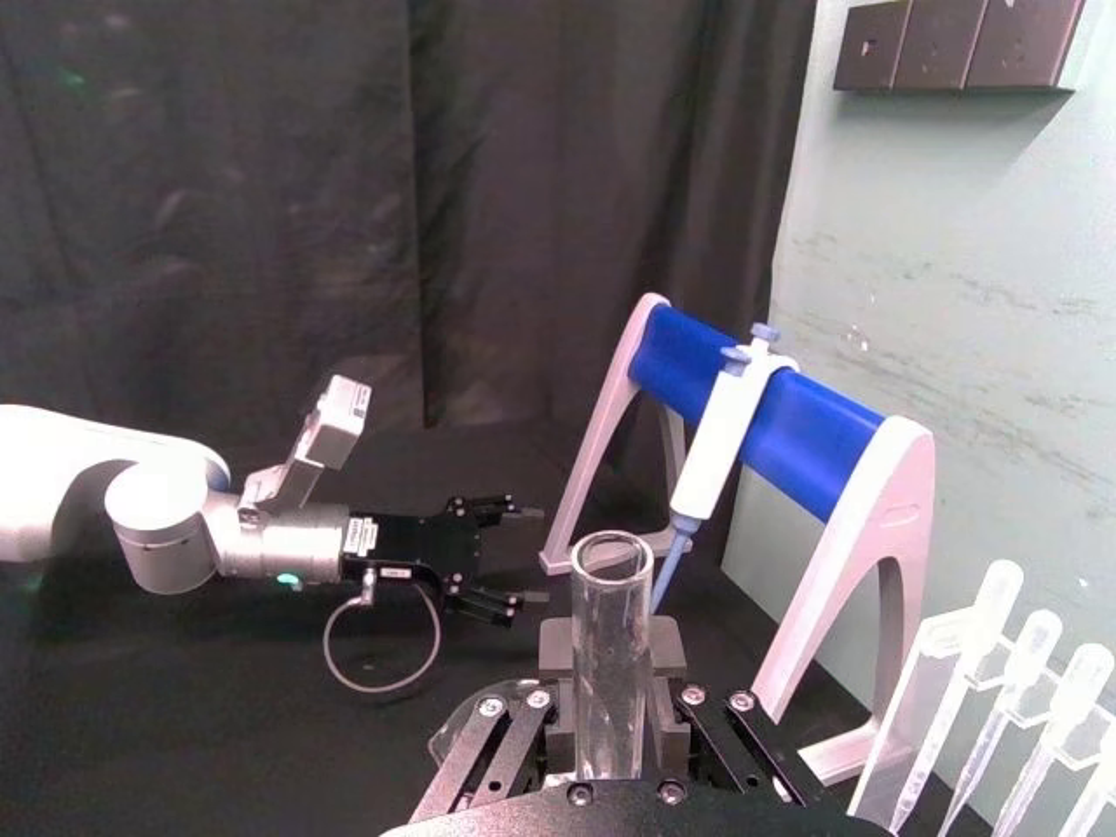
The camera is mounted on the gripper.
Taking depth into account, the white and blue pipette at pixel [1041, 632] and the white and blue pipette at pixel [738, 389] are 20.5 cm apart.
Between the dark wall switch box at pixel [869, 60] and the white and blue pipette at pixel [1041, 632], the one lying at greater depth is the dark wall switch box.
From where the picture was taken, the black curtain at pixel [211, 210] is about 74.1 cm away.
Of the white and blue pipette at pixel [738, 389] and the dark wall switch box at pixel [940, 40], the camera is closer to the white and blue pipette.
